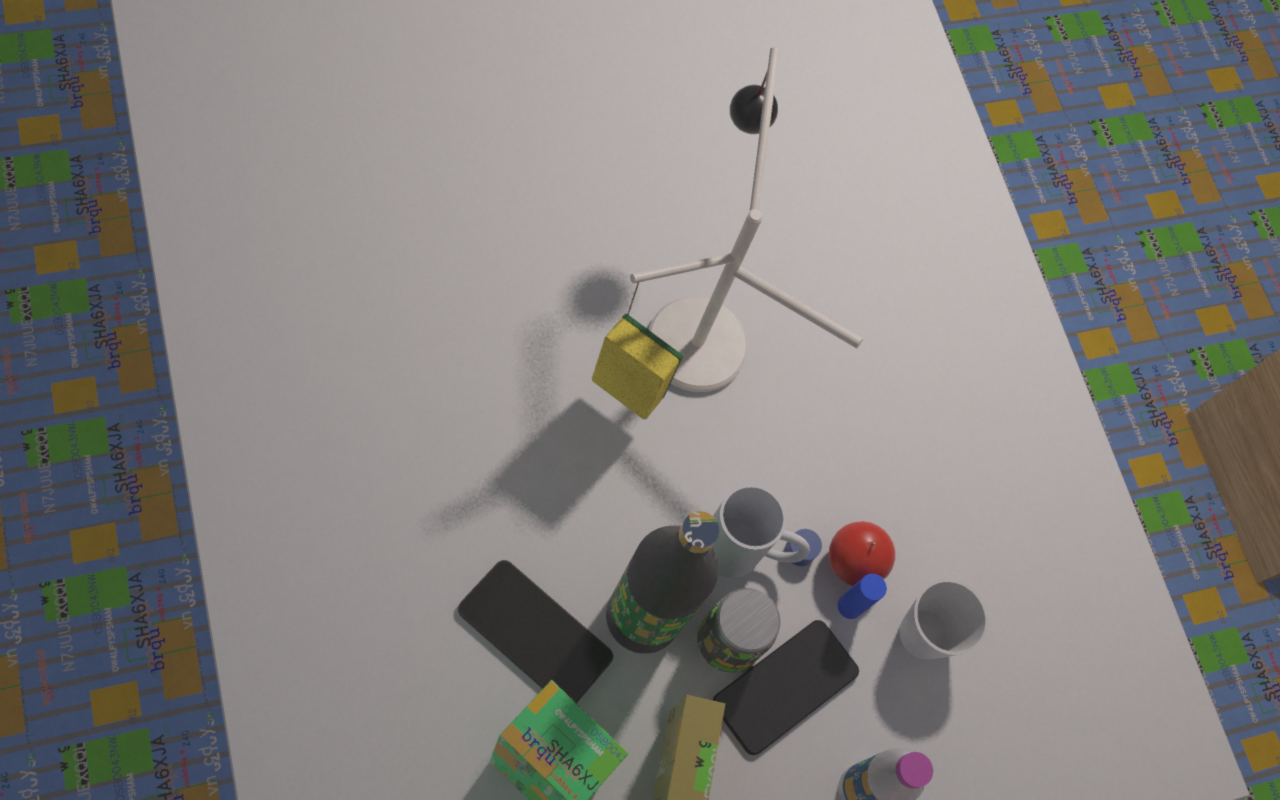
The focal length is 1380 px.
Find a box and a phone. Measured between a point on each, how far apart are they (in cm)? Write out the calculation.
Box: pixel (556, 749), depth ≈ 114.7 cm
Phone: pixel (535, 631), depth ≈ 134.3 cm
Offset in the image plane ≈ 7.3 cm
Depth offset = 134.3 - 114.7 = 19.6 cm
Distance = √(offset in the image plane² + depth offset²) = √(7.3² + 19.6²) = 20.9 cm
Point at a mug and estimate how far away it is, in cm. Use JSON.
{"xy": [752, 527], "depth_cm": 141.7}
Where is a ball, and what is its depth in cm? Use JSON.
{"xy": [750, 109], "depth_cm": 132.3}
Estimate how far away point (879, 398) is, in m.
1.50
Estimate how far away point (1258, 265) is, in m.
2.70
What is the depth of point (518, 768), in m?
1.20
